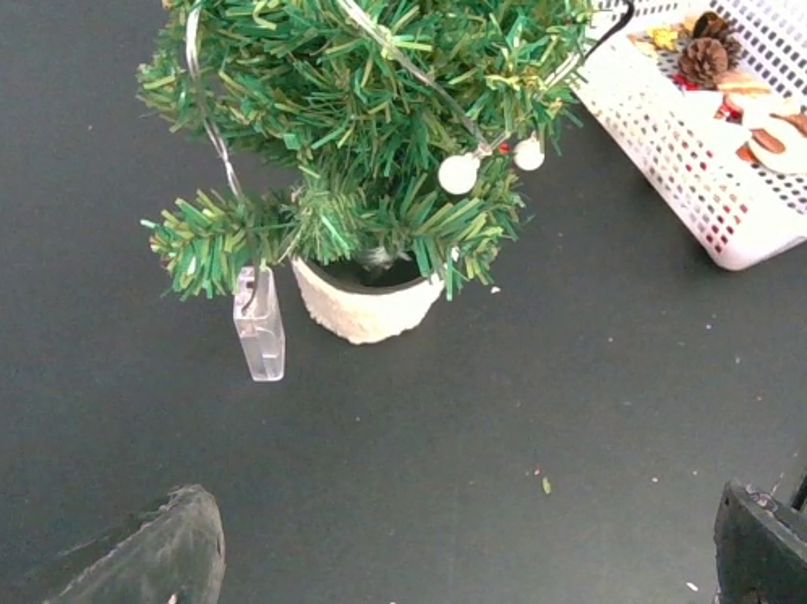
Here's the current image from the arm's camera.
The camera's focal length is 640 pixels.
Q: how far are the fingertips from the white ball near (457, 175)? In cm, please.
18.0
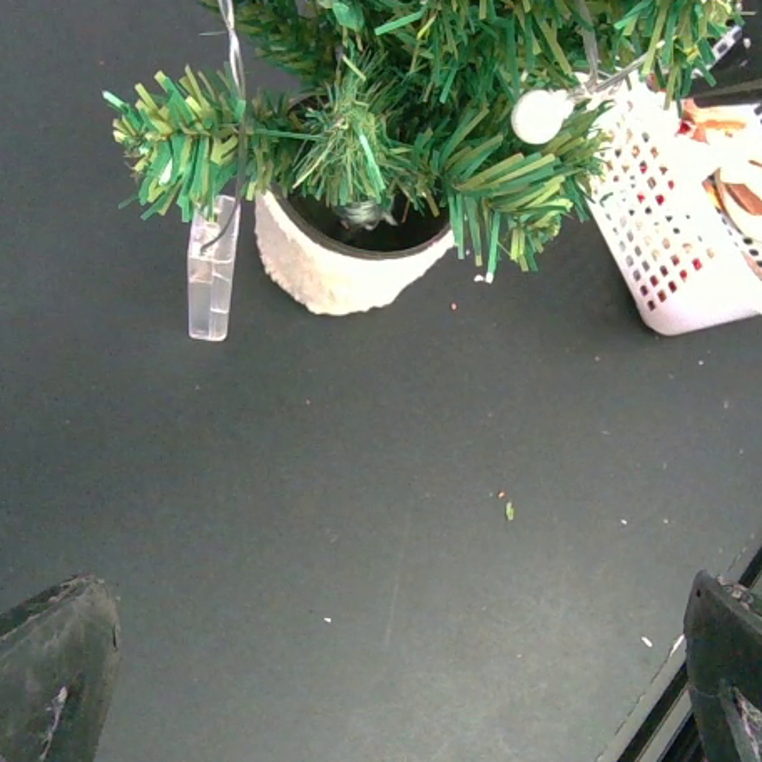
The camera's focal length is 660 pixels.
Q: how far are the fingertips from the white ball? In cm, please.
15.5
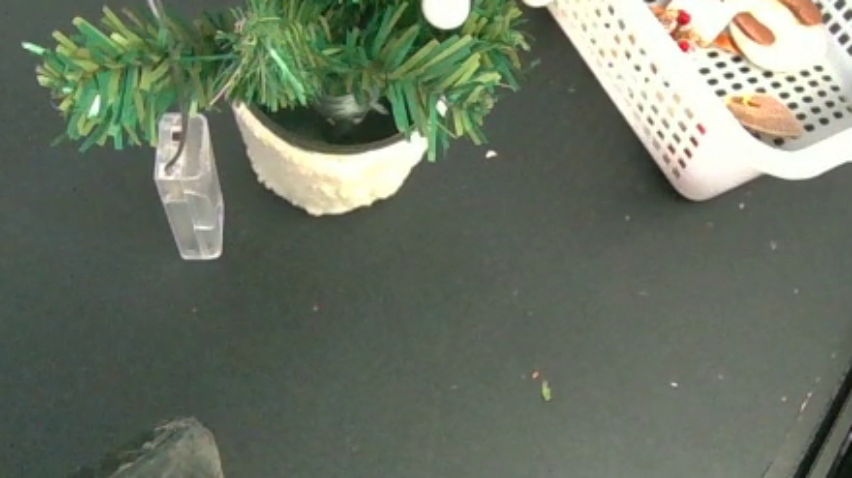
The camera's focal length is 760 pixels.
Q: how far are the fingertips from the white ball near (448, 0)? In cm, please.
17.8
